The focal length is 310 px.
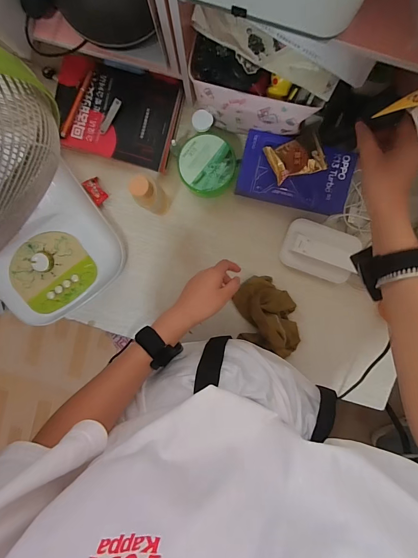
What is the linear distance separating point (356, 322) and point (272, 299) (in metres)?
0.184

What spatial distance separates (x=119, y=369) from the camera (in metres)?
0.369

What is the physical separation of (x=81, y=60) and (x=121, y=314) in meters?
0.447

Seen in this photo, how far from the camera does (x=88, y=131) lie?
548 mm

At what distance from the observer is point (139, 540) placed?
0.181 metres

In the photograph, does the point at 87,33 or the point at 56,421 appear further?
the point at 87,33

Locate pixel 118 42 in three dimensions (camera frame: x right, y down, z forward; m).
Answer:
(-0.124, -0.323, 0.430)

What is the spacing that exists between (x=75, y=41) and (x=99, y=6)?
0.121m

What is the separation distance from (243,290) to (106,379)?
0.308 meters

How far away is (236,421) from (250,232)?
1.152ft

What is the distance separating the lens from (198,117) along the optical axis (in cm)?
51.9

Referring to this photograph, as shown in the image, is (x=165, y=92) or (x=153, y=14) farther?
(x=165, y=92)

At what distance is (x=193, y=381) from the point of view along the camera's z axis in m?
0.394

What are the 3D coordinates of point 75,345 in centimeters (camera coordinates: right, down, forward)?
(-58.0, 29.0, 136.1)

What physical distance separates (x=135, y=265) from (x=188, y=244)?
0.112 meters

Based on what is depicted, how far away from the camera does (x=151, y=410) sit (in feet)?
1.231

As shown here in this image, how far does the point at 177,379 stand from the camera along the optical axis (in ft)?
1.306

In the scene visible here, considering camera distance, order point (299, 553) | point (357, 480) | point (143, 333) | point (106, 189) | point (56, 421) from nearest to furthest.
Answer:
point (299, 553) → point (357, 480) → point (56, 421) → point (143, 333) → point (106, 189)

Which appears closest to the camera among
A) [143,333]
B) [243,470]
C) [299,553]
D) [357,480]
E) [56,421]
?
[299,553]

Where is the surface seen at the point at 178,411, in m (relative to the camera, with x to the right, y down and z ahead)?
(-0.030, 0.129, 0.303)

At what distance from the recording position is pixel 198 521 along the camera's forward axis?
0.200 meters

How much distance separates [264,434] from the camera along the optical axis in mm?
320

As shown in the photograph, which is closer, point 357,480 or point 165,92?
point 357,480
